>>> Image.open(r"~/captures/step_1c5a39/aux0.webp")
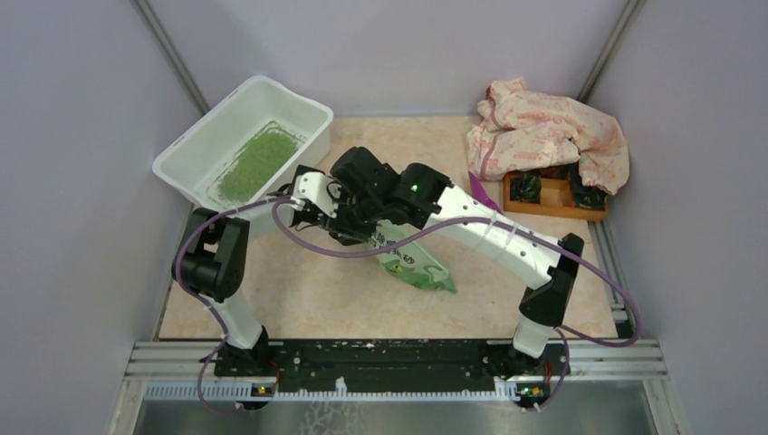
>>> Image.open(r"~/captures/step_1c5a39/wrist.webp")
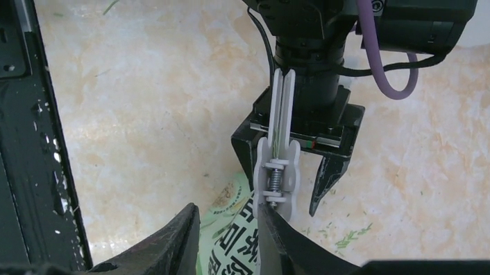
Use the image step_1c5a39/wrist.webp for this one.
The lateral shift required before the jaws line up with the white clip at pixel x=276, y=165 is 1.1 inches to the right.
